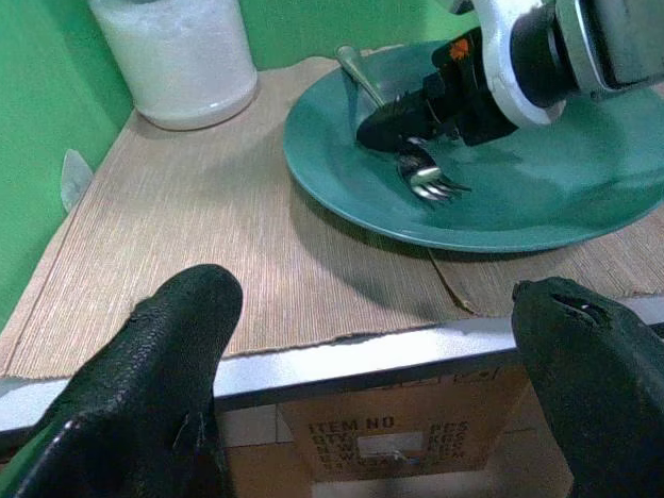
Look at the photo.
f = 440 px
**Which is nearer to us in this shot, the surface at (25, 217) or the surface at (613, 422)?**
surface at (613, 422)

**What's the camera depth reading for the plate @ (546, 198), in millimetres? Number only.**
255

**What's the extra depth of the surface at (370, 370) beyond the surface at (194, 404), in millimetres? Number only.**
124

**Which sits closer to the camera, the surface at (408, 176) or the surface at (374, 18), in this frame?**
surface at (408, 176)

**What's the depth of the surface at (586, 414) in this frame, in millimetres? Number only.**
71

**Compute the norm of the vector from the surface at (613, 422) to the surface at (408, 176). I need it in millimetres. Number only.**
215

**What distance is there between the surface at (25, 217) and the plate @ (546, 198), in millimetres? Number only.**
311

